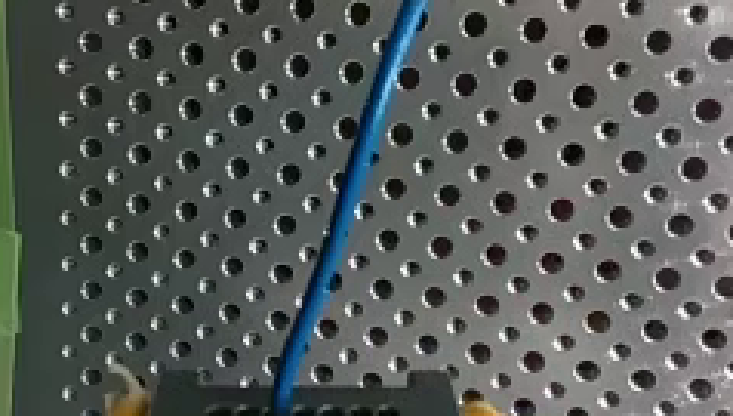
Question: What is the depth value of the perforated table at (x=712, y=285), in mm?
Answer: Depth: 341 millimetres.

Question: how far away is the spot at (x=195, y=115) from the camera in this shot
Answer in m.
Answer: Estimated at 0.355 metres.

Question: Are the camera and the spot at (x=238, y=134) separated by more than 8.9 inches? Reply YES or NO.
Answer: YES.

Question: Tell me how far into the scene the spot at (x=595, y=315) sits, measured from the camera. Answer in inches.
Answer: It's about 13.9 inches away.

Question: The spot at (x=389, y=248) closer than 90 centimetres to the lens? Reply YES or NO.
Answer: YES.

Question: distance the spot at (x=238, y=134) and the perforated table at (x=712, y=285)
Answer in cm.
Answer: About 18.0 centimetres apart.

